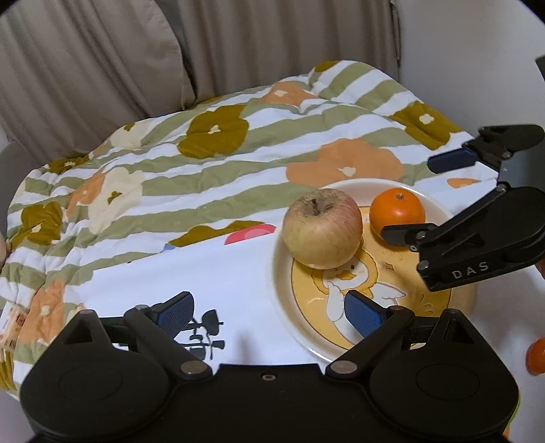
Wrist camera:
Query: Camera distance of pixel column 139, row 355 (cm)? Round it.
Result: about 6 cm
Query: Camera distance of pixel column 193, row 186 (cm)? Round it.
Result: about 68 cm
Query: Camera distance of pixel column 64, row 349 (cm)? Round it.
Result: about 5 cm
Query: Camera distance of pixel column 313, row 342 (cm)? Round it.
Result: about 18 cm
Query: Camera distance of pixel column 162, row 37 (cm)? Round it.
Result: about 68 cm
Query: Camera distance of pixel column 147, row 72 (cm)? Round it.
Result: about 81 cm
